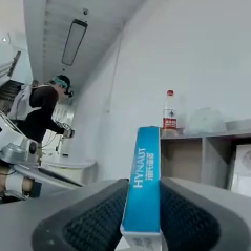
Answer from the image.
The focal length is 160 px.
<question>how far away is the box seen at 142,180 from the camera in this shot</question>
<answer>4.4 in.</answer>
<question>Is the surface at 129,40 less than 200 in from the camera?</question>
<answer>Yes.</answer>
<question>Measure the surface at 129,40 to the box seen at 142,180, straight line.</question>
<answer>76.4 in.</answer>
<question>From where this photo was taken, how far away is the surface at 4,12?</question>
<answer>107.7 in.</answer>
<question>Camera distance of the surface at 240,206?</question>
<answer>2.6 in.</answer>
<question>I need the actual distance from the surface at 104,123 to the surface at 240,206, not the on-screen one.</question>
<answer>71.1 in.</answer>
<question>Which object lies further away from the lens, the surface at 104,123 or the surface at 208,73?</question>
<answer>The surface at 104,123.</answer>
